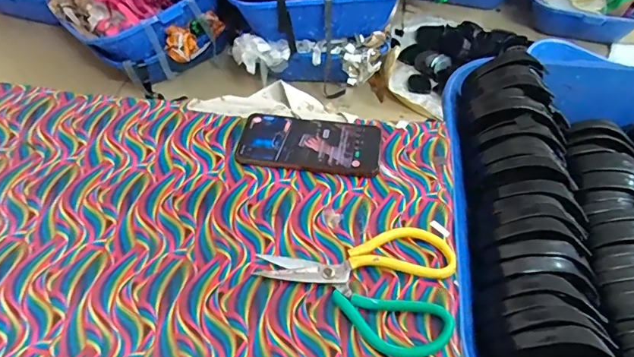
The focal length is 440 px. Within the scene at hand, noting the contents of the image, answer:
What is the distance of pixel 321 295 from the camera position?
40.9cm

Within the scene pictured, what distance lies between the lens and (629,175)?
63.5 centimetres

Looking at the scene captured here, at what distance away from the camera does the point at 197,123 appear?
1.839 feet

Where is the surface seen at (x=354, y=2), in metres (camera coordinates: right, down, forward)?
(0.129, -0.581, 1.461)

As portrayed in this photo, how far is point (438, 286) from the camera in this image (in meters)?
0.403

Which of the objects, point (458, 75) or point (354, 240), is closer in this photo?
point (354, 240)

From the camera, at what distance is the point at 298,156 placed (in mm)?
508

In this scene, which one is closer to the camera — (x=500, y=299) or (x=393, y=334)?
(x=393, y=334)

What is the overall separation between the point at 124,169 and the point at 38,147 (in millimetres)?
112

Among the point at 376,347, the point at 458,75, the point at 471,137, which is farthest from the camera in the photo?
the point at 458,75

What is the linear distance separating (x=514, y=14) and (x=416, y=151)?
6.295ft

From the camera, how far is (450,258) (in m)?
0.409

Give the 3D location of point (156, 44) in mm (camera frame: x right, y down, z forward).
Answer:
(-534, -449, 1560)

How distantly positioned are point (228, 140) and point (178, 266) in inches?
6.50

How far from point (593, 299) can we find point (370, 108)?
1.249m

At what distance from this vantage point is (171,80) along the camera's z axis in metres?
1.647

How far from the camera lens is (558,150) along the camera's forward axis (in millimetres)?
544

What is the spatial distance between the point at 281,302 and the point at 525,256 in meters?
0.270

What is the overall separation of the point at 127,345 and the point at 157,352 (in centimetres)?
2.8

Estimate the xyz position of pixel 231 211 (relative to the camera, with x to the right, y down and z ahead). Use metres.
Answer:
(-0.088, 0.035, 0.472)

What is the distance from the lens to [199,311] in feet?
1.332

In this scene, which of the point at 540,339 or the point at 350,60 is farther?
the point at 350,60

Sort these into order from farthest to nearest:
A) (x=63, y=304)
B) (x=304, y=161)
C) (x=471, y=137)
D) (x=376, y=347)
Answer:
1. (x=471, y=137)
2. (x=304, y=161)
3. (x=63, y=304)
4. (x=376, y=347)
